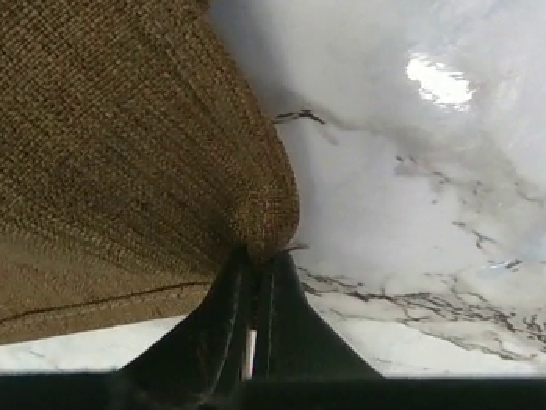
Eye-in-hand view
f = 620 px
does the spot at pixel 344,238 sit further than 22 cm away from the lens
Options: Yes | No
No
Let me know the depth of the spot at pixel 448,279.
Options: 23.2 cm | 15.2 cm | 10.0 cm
15.2 cm
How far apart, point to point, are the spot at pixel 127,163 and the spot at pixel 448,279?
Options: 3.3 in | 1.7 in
3.3 in
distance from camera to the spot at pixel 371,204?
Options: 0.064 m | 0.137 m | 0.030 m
0.137 m
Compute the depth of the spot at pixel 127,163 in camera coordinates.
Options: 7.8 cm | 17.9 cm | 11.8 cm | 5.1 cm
11.8 cm
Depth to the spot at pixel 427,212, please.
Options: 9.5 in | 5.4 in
5.4 in
